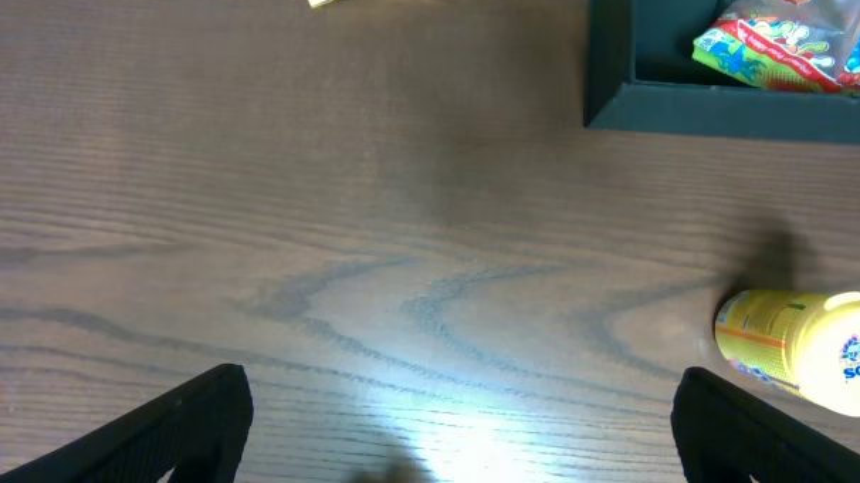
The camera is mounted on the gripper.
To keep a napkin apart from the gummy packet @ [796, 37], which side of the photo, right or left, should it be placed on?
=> left
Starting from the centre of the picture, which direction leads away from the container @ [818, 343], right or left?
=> left
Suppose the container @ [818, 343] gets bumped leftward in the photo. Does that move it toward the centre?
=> yes
